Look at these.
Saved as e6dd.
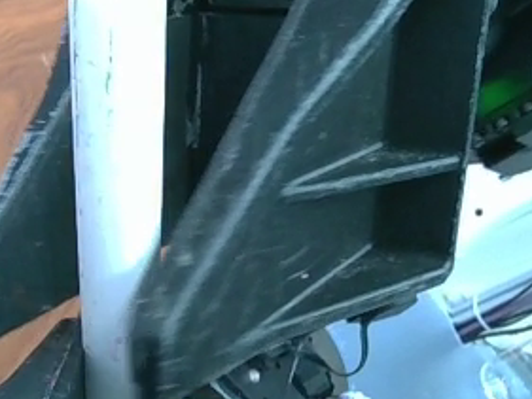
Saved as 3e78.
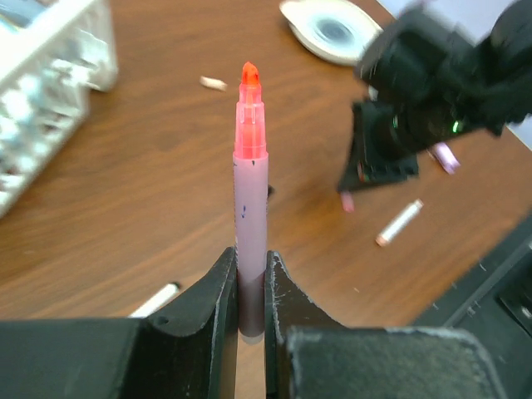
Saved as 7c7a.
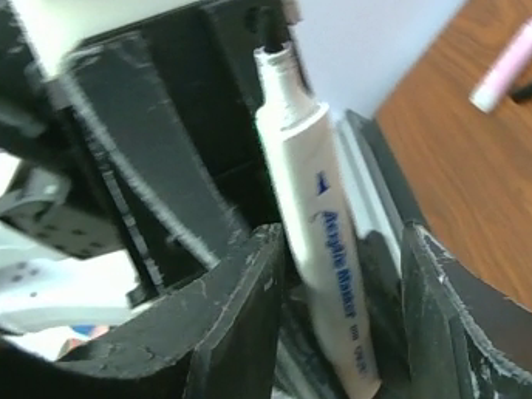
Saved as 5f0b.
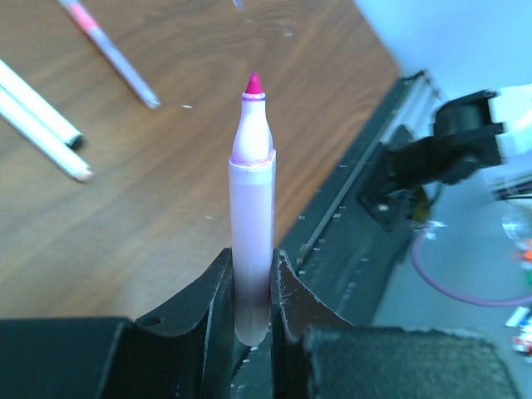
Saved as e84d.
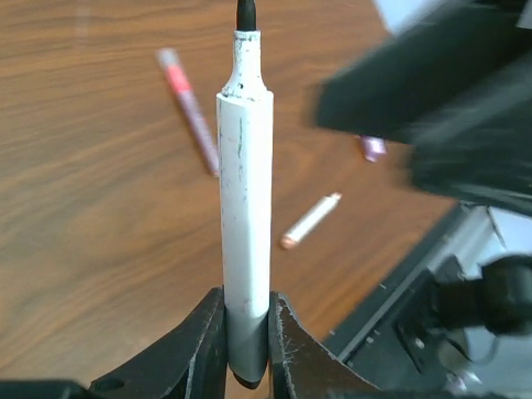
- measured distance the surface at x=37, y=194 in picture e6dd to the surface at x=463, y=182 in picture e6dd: 80 mm.
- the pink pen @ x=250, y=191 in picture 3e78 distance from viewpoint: 101 mm.
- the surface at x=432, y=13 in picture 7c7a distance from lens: 633 mm.
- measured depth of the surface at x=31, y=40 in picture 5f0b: 249 mm.
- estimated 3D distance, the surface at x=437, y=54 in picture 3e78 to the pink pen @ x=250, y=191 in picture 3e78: 224 mm.
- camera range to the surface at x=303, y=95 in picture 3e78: 546 mm.
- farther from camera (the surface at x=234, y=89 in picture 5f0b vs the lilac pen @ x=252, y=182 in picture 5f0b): The surface at x=234, y=89 in picture 5f0b.
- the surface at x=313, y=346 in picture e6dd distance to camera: 617 mm.
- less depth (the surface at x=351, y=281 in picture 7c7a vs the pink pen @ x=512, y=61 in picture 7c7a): The surface at x=351, y=281 in picture 7c7a.
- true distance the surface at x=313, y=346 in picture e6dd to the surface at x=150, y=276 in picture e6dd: 522 mm.
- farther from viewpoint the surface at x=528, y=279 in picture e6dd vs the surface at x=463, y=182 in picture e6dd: The surface at x=528, y=279 in picture e6dd.
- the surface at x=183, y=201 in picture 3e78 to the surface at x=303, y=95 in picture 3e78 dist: 281 mm.
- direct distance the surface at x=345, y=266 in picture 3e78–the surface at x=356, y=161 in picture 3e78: 135 mm.
